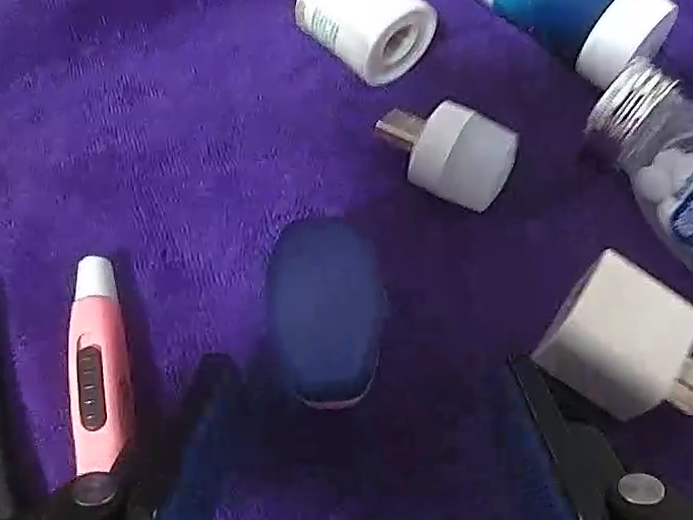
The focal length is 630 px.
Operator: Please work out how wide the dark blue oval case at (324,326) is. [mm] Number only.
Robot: 22
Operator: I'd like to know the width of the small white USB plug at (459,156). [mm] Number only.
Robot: 23
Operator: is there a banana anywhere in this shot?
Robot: no, there isn't one
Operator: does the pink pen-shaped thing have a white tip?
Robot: yes, it does
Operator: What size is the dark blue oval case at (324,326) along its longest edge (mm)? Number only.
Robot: 37
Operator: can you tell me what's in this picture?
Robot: a gripper is over a fuzzy purple cloth with a dark blue oval object, a pink pen-shaped device, a white usb plug, a white cube-shaped plug, a white roll-like item and a couple of bottles or containers on it.
